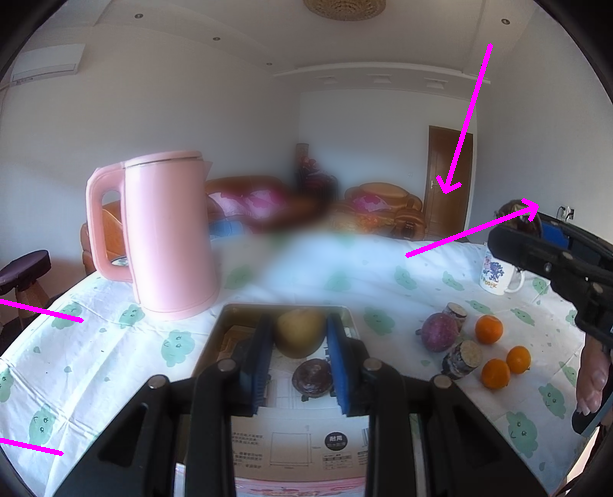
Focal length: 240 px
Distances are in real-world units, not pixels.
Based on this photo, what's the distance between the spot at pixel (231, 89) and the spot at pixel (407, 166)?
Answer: 10.6 ft.
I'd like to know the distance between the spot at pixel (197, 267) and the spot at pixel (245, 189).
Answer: 9.5 ft.
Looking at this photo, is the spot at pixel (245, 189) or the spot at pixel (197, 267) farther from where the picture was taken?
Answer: The spot at pixel (245, 189).
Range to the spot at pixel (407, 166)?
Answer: 12.1 ft.
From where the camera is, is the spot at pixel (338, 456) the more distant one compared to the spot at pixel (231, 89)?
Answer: No.
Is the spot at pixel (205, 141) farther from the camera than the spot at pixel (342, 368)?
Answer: Yes.
